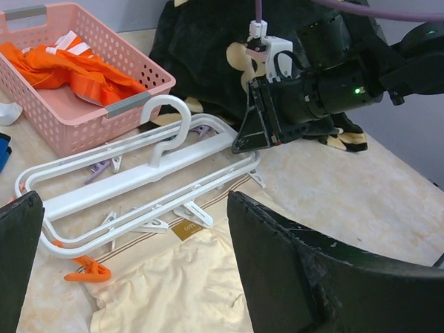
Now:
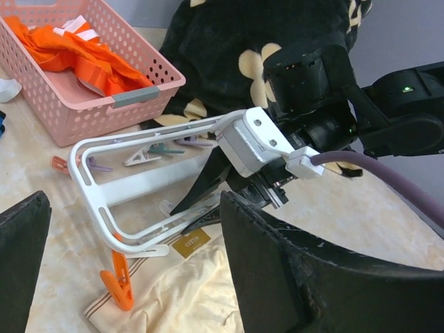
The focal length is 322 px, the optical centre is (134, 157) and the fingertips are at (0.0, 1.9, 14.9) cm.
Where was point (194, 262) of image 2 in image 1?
[191, 245]
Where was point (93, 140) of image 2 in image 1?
[89, 151]
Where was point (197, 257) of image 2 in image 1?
[194, 241]
